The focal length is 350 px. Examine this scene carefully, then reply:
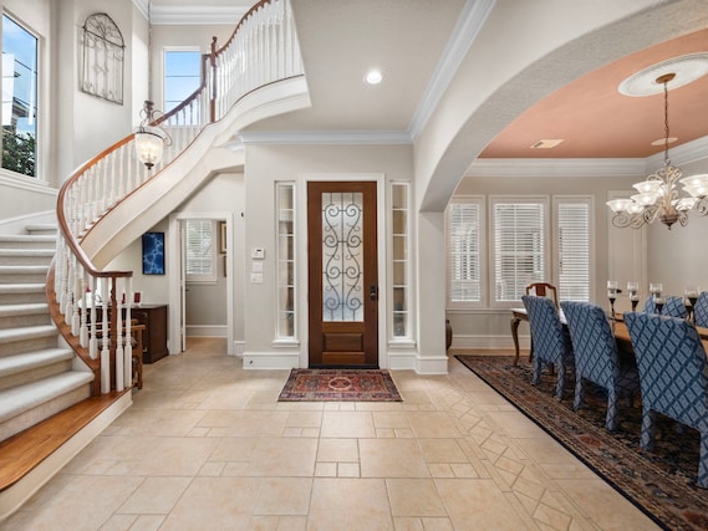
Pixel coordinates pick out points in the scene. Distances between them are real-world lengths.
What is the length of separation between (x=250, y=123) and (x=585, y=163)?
4818 mm

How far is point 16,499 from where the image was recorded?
1.80 m

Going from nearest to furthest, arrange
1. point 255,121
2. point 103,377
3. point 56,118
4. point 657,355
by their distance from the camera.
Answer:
point 657,355 → point 103,377 → point 255,121 → point 56,118

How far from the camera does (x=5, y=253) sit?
11.4ft

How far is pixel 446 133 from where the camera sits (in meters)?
3.02

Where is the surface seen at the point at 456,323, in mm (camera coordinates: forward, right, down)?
(5437, 1536, 889)

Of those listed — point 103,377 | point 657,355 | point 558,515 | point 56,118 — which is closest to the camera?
point 558,515

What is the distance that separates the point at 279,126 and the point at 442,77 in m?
1.91

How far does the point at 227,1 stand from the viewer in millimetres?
6059

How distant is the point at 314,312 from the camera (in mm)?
4317

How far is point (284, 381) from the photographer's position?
3859 mm

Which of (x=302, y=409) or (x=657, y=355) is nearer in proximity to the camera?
(x=657, y=355)

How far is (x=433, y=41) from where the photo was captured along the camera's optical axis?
2.57 m

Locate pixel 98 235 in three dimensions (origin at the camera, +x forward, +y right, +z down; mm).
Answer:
(4163, -3081, -359)

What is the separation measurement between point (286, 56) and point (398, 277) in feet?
9.18

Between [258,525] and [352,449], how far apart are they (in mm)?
865

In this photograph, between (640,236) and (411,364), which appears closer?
(411,364)

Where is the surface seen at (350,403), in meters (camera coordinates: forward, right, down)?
(3.25, -0.04, 1.27)

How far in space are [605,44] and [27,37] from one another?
6.72 meters

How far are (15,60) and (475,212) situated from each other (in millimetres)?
6636

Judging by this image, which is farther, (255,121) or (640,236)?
(640,236)

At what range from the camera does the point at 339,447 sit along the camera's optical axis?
249 cm

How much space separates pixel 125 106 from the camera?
18.6 ft
